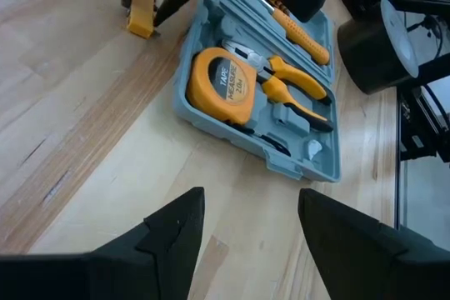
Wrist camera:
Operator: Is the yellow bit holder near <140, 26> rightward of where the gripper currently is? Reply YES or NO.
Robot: NO.
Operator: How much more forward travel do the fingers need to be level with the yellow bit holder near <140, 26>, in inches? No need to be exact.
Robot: 5 in.
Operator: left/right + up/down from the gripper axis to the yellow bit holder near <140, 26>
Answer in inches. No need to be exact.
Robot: Left 3 in, up 3 in.
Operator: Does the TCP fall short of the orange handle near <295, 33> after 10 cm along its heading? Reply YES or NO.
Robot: YES.
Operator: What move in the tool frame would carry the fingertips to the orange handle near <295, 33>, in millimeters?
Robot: Right 63 mm, up 79 mm, forward 248 mm.
